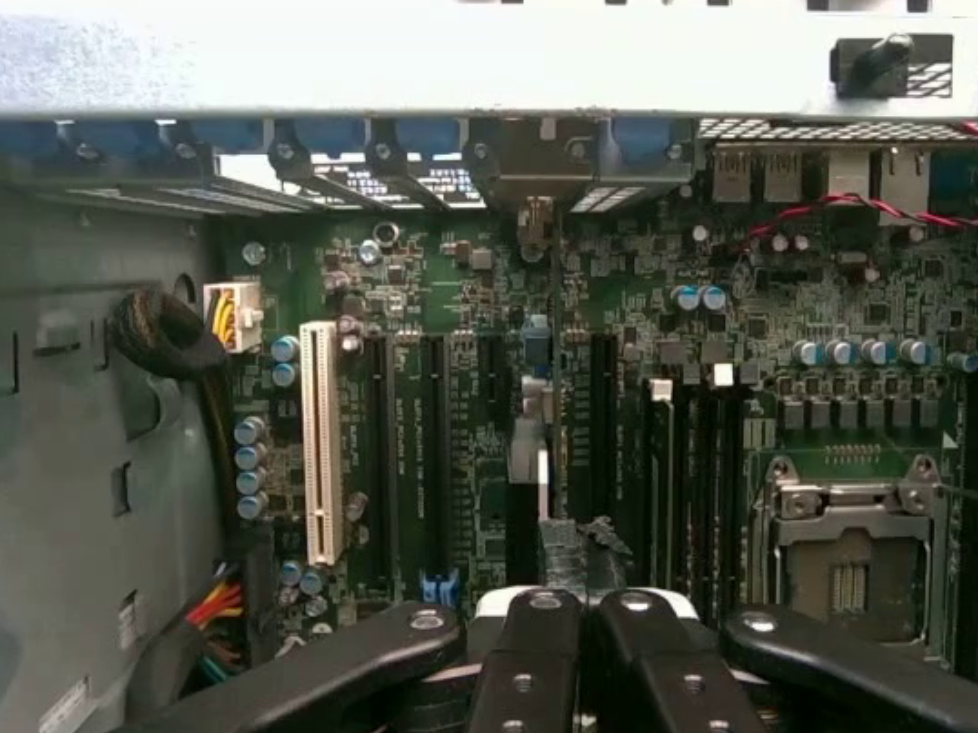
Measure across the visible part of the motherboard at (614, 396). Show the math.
True span: about 27.5 cm
Edge pixels: (233, 388), (965, 405)
Span in the image = sqrt((965 - 233)^2 + (405 - 388)^2) = 732 px
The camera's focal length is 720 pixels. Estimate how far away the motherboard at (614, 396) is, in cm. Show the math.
Depth = focal length * true span / span in the image = 720 * 27.5 / 732 = 27.0 cm
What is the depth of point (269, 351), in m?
0.260
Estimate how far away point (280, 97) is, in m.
0.109
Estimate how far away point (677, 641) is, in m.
0.097
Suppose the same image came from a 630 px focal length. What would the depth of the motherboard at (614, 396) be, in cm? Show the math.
Depth = focal length * true span / span in the image = 630 * 27.5 / 732 = 23.7 cm
